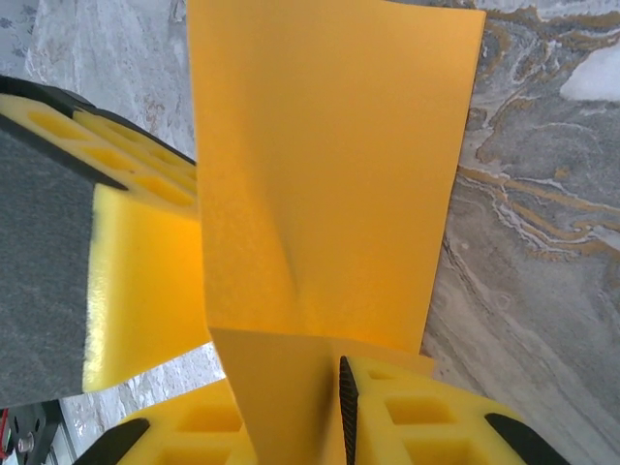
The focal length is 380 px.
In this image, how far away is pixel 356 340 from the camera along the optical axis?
3.87 inches

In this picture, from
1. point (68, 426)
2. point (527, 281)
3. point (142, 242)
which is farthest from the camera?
point (68, 426)

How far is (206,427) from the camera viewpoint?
0.072 m

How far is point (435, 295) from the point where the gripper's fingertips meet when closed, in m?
0.041

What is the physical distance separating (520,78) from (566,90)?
0.037 ft

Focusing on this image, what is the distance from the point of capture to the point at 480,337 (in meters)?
0.099

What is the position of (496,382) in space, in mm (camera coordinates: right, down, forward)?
(47, 38, 96)

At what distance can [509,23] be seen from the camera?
3.97 inches

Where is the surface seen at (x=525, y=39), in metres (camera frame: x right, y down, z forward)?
(0.056, -0.051, 0.098)

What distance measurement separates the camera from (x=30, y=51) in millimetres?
413

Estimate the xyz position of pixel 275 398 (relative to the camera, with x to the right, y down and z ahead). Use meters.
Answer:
(-0.006, 0.028, 0.064)

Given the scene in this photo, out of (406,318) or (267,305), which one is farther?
(406,318)

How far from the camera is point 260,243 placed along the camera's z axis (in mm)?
75

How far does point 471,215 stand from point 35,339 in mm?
101

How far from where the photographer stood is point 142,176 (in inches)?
2.84

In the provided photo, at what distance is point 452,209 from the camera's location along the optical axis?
106 millimetres

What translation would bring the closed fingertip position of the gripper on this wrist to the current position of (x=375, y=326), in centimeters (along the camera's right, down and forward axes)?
(1.6, -1.0, 0.9)

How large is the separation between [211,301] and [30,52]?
0.501m

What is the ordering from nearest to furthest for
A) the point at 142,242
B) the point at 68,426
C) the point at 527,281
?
the point at 142,242 → the point at 527,281 → the point at 68,426

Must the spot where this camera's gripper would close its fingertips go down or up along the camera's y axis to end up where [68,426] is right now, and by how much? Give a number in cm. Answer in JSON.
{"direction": "down", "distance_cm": 10.2}

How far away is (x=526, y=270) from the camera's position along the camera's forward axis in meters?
0.094

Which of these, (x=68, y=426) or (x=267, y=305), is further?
(x=68, y=426)

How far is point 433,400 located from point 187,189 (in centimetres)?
6.4

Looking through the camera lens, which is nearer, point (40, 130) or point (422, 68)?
point (40, 130)

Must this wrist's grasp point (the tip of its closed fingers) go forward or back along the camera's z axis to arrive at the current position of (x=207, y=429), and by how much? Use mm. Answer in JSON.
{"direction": "back", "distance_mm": 21}

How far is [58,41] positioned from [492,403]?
447 millimetres

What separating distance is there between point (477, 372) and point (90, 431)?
0.252 metres
